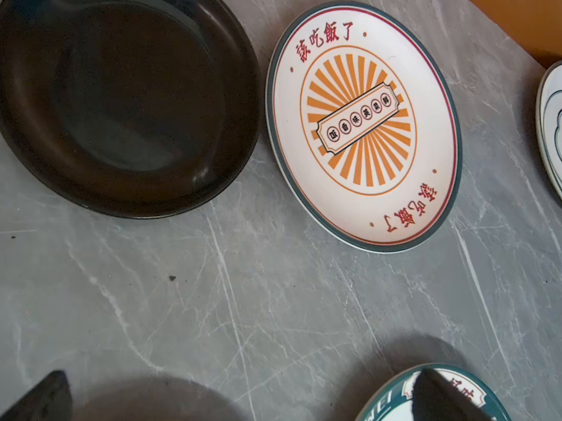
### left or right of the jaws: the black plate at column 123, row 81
left

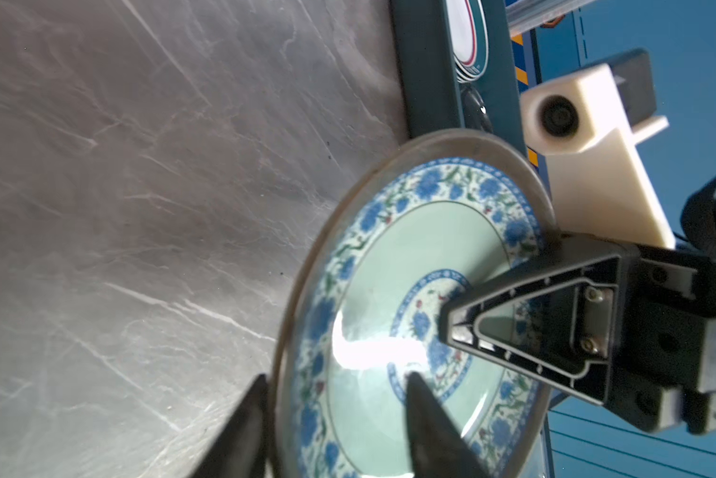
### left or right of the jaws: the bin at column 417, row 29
right

